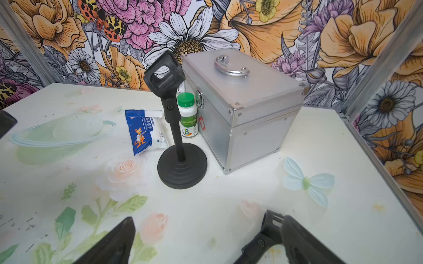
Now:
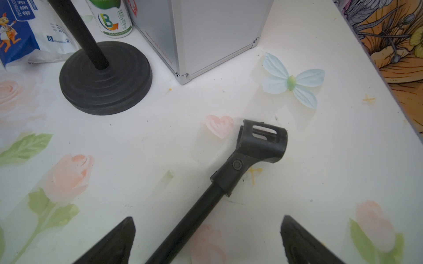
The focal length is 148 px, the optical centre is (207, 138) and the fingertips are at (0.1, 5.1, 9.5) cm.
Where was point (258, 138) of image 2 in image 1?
[276, 226]
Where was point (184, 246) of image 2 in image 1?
out of view
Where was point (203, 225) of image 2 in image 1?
out of view
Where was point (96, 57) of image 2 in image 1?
[180, 155]
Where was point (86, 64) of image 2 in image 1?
[173, 157]
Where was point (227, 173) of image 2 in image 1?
[253, 248]
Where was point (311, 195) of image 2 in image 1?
out of view
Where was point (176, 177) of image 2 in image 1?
[218, 243]
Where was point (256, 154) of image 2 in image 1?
[275, 237]
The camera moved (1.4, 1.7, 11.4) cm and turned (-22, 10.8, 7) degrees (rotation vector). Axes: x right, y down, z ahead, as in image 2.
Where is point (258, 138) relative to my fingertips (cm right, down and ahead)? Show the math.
Same point in image 1: (276, 226)
Lens distortion: small, but non-square pixels can throw off triangulation
Depth ≈ 14.9 cm
Right of the camera = (x - centre x) × depth / focal length = (258 - 207) × 14.9 / 148 = 5.1 cm
Down from the camera = (y - centre y) × depth / focal length = (138 - 138) × 14.9 / 148 = 0.0 cm
Offset = (right, down, depth) - fingertips = (5.1, 0.0, 14.9) - (0.1, 5.1, 9.5) = (5.0, -5.1, 5.4) cm
Is that point where the fingertips would close? no
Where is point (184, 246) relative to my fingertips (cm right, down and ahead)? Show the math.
Same point in image 1: out of view, so can't triangulate
Depth ≈ 12.7 cm
Right of the camera ≈ -2.0 cm
Down from the camera ≈ 8.6 cm
Offset = (right, down, depth) - fingertips = (-2.0, 8.6, 12.7) - (0.1, 5.1, 9.5) = (-2.1, 3.5, 3.2) cm
Is that point where the fingertips would close? no
